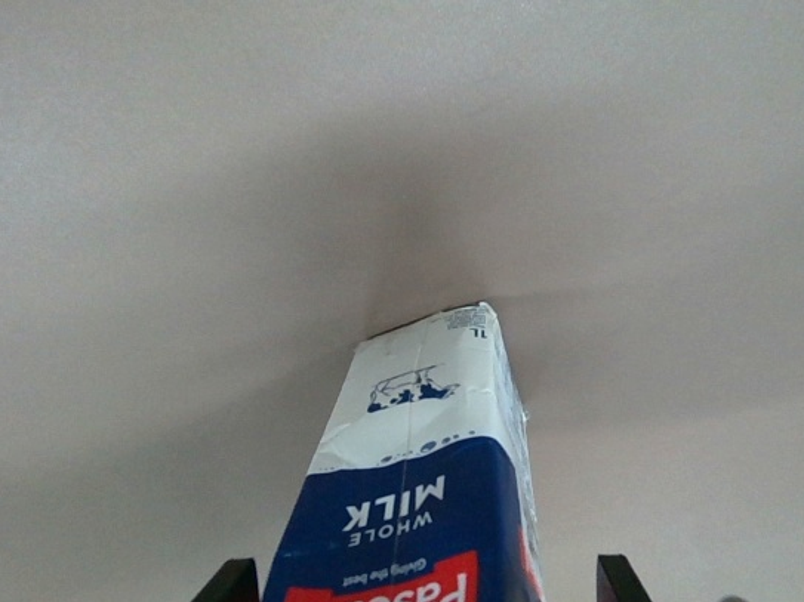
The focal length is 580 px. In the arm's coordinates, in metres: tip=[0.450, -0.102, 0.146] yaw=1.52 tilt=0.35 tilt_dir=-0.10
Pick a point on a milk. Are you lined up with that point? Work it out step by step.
Milk: pixel (419, 519)
Where the gripper would land: (446, 344)
Error right in the image ≈ -0.002 m
Error up in the image ≈ 0.019 m (measured in the arm's xy plane; from this camera angle, the point appears below the landing spot)
Image right, in the arm's axes = (cos(yaw), sin(yaw)) = (cos(1.52), sin(1.52)) = (0.051, 0.999)
Image up, in the arm's axes = (-sin(yaw), cos(yaw)) = (-0.999, 0.051)
Move = error right × image right + error up × image up = -0.002 × (0.051, 0.999) + 0.019 × (-0.999, 0.051) = (-0.019, -0.001) m
Goal = tip + move = (0.450, -0.102) + (-0.019, -0.001) = (0.431, -0.103) m
Distance to move = √((-0.019)² + (-0.001)²) = 0.019 m
Lined up (within 0.02 m)? 0.019 < 0.02, so yes
